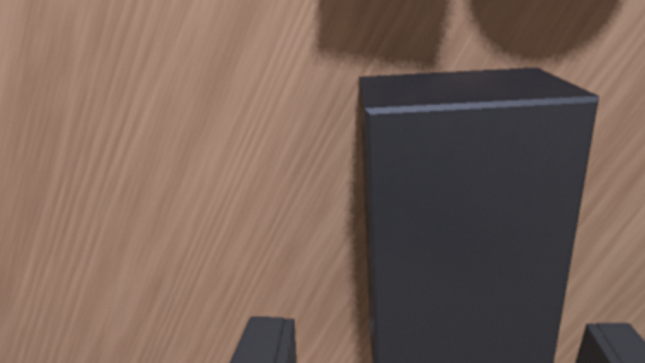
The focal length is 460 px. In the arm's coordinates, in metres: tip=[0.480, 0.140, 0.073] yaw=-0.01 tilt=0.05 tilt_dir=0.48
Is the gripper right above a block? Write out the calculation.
Block: at (469, 236)
Spot straight below the gripper: (414, 273)
Error right in the image: about 0.015 m
Error up in the image: about 0.012 m
Image right, in the arm's axes = (cos(yaw), sin(yaw)) = (cos(-0.01), sin(-0.01)) = (1.000, -0.010)
Image up, in the arm's axes = (-sin(yaw), cos(yaw)) = (0.010, 1.000)
Move = error right * image right + error up * image up = 0.015 * (1.000, -0.010) + 0.012 * (0.010, 1.000) = (0.015, 0.012) m
New position = tip + move = (0.480, 0.140) + (0.015, 0.012) = (0.495, 0.152) m
Length of the move = sqrt(0.015^2 + 0.012^2) = 0.019 m
Lined up (within 0.02 m)? 0.019 < 0.02, so yes
